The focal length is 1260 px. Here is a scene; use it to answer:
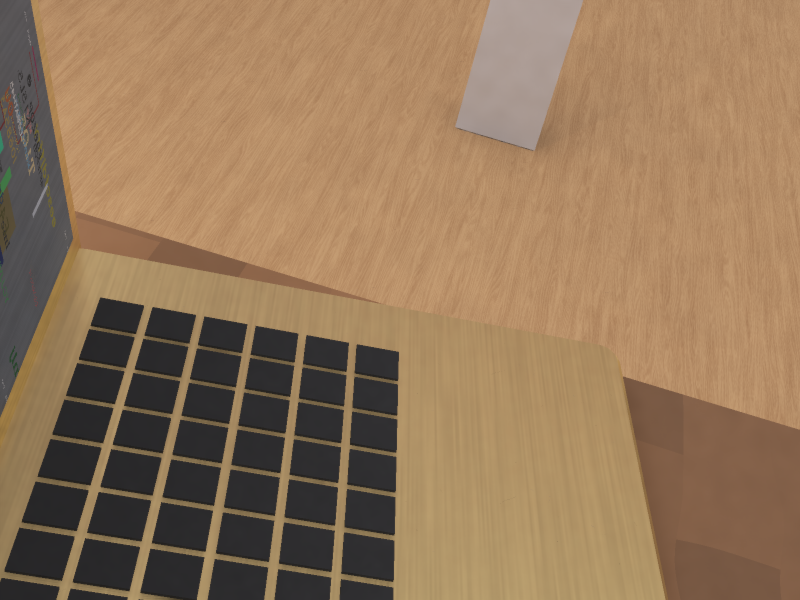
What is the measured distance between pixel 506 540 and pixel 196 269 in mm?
177

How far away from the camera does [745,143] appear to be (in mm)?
2361

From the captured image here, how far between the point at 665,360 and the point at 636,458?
1.317 metres

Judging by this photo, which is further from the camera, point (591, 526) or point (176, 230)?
point (176, 230)

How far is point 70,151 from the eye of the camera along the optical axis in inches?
72.11

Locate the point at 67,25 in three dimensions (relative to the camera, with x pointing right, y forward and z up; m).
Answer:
(-0.565, 2.143, 0.466)

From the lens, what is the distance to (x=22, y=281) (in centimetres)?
40.9

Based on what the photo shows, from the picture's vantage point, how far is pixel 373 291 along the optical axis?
171.8cm

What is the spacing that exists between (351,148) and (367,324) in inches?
61.40

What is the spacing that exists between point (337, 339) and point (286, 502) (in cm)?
8.9

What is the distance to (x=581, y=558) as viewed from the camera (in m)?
0.407

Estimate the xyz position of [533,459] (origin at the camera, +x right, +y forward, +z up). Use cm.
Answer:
(4.7, 44.0, -5.6)

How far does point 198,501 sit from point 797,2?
117.41 inches

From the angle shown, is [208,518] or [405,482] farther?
[405,482]

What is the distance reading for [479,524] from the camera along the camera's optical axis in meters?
0.409

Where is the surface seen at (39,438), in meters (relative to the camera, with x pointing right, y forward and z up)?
(-0.113, 0.397, -0.044)

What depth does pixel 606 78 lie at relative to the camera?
246.0 cm

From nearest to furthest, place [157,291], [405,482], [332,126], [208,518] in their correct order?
[208,518] → [405,482] → [157,291] → [332,126]

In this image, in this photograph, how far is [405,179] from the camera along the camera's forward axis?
6.490 feet

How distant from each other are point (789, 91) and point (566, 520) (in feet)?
7.778

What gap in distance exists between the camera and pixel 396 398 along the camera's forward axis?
44.9 cm

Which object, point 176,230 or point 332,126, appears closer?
point 176,230

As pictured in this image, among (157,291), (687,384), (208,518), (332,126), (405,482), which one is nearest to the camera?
(208,518)
